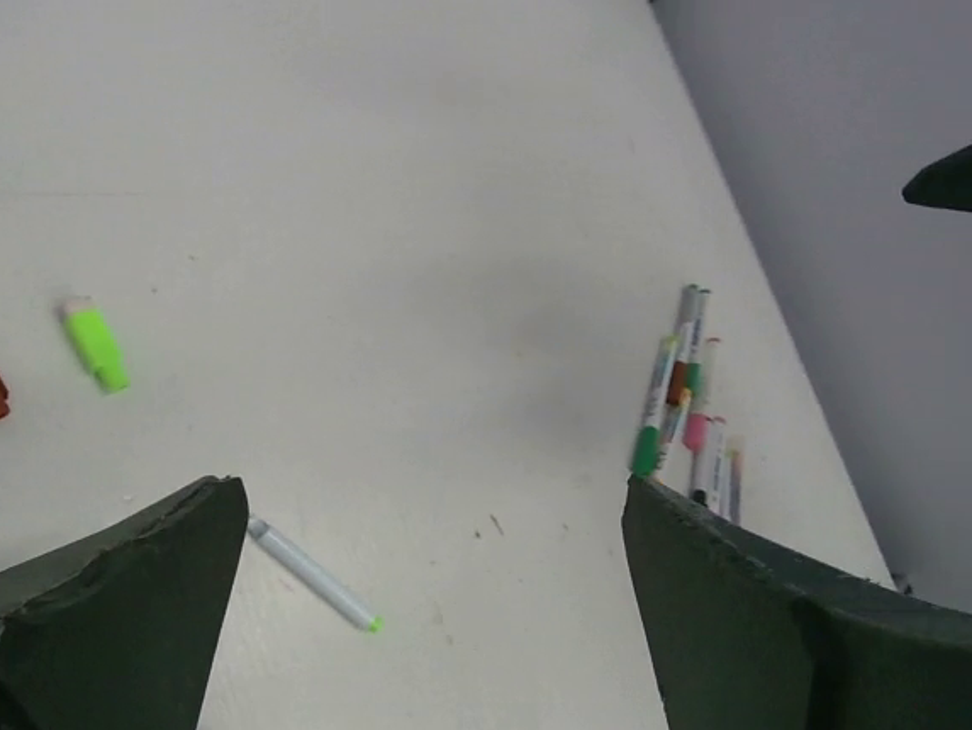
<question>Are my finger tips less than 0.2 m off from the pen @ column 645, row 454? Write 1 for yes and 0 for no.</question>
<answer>0</answer>
